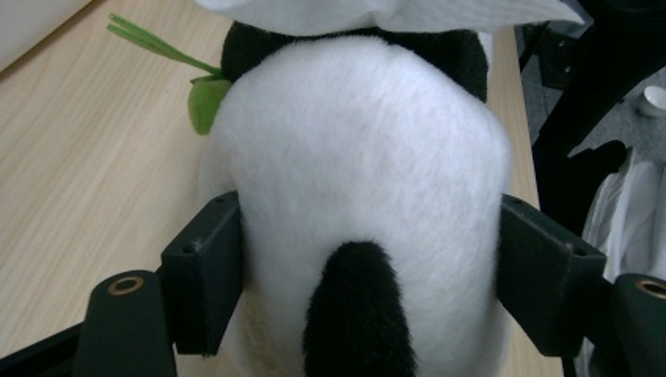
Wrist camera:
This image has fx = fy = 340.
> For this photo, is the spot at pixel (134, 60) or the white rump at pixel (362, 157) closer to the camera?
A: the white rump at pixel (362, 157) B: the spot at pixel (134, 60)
A: the white rump at pixel (362, 157)
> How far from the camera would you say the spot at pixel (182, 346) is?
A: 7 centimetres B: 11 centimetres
A: 7 centimetres
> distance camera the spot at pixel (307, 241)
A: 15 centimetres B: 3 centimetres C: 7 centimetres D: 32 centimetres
C: 7 centimetres
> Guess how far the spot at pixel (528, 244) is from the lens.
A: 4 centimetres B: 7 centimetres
B: 7 centimetres
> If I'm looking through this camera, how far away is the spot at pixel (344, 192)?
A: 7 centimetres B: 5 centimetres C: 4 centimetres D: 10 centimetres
A: 7 centimetres
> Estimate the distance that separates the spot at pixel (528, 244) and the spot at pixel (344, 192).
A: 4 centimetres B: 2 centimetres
A: 4 centimetres
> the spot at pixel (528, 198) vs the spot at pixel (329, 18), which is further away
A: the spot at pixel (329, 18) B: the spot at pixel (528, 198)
B: the spot at pixel (528, 198)
